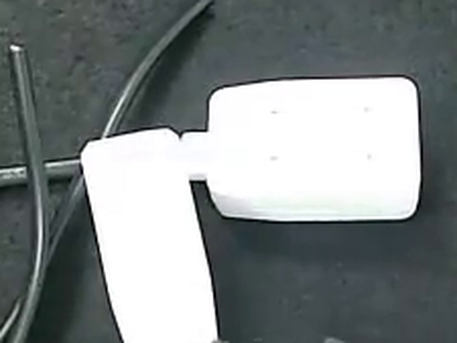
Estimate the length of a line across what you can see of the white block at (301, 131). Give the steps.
Real size ≈ 3.3 cm
Endpoints: (301, 80), (301, 222)
Apparent size = 222 - 80 = 142 px
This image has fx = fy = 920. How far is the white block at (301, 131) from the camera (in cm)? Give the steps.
Depth = focal length * real size / apparent size = 920 * 3.3 / 142 = 21.4 cm
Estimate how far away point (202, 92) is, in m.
0.232
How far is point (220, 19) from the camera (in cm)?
24.0
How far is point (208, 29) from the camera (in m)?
0.239
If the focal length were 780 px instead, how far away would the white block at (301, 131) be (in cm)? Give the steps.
Depth = focal length * real size / apparent size = 780 * 3.3 / 142 = 18.1 cm
